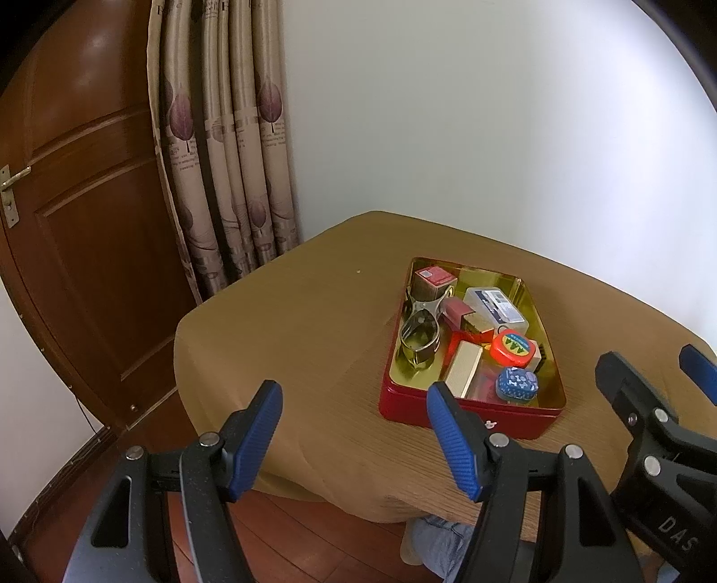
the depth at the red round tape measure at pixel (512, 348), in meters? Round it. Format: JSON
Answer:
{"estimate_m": 0.25}
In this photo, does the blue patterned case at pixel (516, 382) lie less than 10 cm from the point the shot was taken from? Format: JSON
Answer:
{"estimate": false}
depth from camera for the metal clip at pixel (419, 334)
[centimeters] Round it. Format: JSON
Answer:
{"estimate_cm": 30}
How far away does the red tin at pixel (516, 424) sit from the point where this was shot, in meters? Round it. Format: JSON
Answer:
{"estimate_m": 0.20}
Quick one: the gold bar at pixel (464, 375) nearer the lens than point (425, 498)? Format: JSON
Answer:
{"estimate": false}
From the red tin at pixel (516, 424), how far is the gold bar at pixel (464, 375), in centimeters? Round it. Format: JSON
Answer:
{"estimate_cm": 7}
